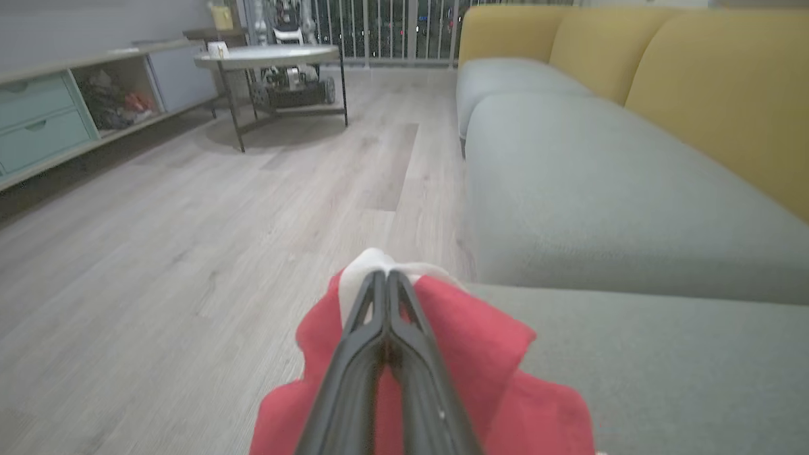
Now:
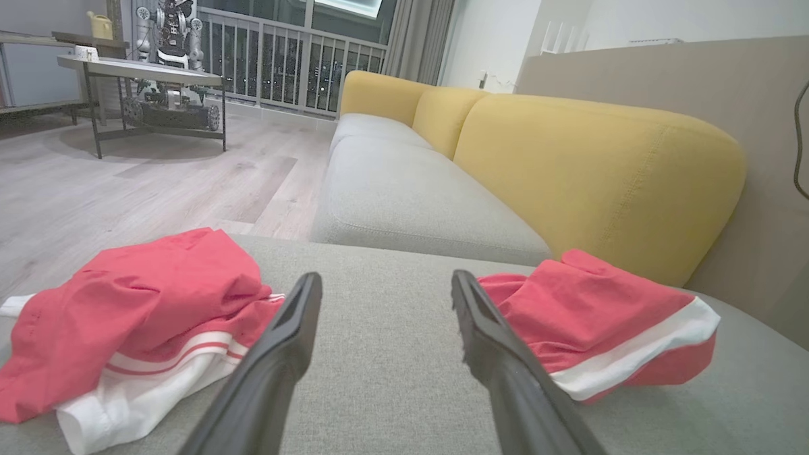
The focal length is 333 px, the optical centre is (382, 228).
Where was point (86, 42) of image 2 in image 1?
[212, 36]
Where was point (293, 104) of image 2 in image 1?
[402, 58]
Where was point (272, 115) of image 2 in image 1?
[381, 75]
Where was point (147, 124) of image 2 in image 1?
[275, 109]
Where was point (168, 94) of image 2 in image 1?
[287, 73]
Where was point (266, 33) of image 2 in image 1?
out of view
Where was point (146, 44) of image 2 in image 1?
[263, 25]
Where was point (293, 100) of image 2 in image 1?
[402, 53]
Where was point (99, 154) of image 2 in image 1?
[242, 148]
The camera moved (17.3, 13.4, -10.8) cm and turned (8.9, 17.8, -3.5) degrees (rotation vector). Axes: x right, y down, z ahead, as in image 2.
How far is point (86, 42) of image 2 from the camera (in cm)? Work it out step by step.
Match in image 1: (212, 36)
Lens distortion: too large to triangulate
Depth by eye: about 187.3 cm
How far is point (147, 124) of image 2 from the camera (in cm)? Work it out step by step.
Match in image 1: (275, 109)
Lens distortion: small
Corrected for the turn = (275, 109) rotated by (-8.9, -17.8, 3.5) degrees = (160, 141)
Parallax in y = 141 - 124 = 17 px
Pixels from centre = 141 - 228 = -87 px
Depth = (focal length * move down - pixels from centre * move ahead) / parallax = (333 * 13.4 - (-87) * (-10.8)) / 17 = (4462.2 - 939.6) / 17 = 3522.6 / 17 = 207.2 cm
